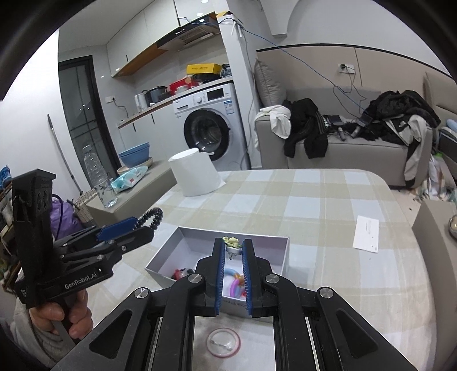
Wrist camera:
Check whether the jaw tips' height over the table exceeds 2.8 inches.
yep

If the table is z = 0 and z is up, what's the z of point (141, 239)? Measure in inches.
5.3

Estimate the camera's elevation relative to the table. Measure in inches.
9.0

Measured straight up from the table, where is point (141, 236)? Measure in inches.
5.4

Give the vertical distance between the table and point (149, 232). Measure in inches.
5.3

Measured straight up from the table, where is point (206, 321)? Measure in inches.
0.0

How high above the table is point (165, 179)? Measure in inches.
1.1

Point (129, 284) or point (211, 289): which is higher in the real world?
point (211, 289)

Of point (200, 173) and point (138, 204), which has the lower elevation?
point (138, 204)

